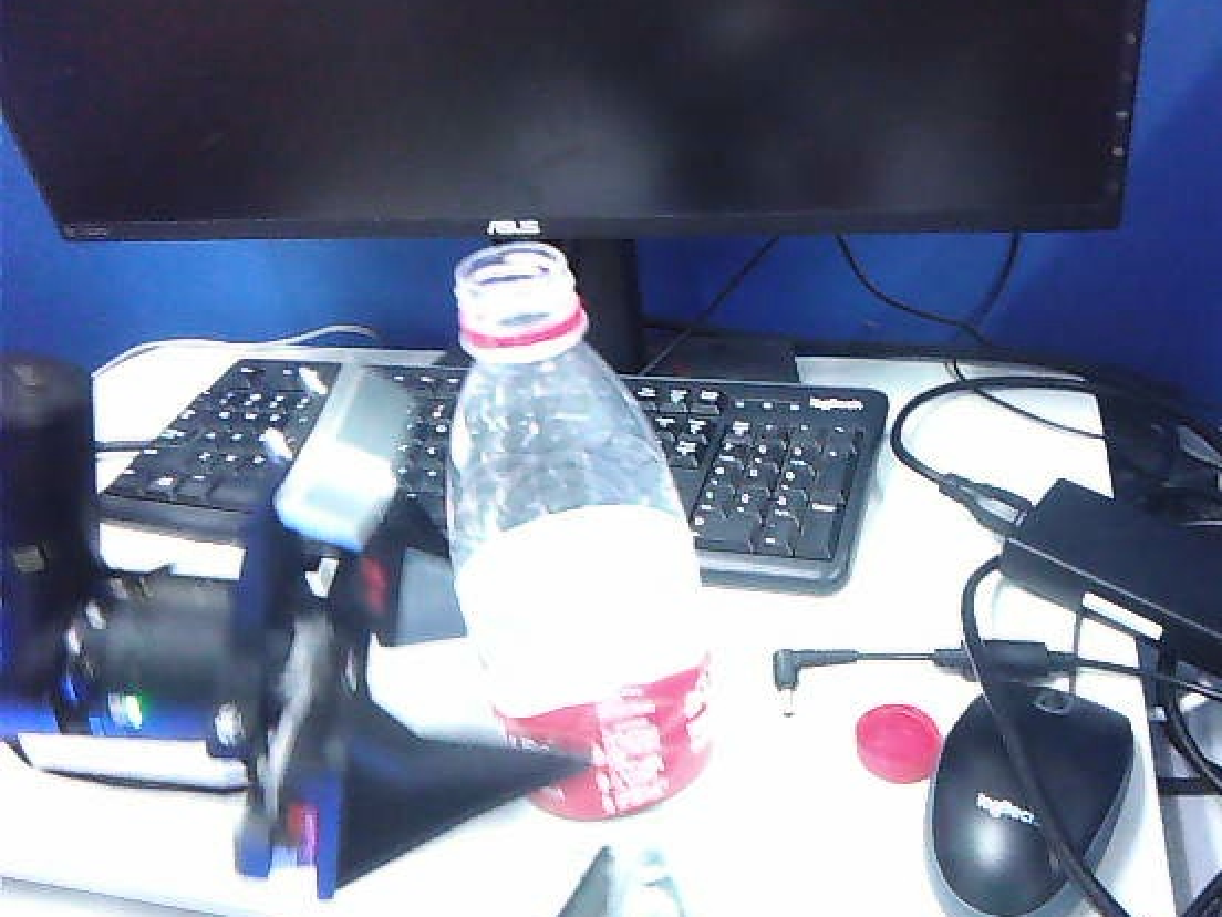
the plastic bottle at (x=567, y=530) depth value	28.4 cm.
the plastic bottle at (x=567, y=530) width across	7.0 cm.
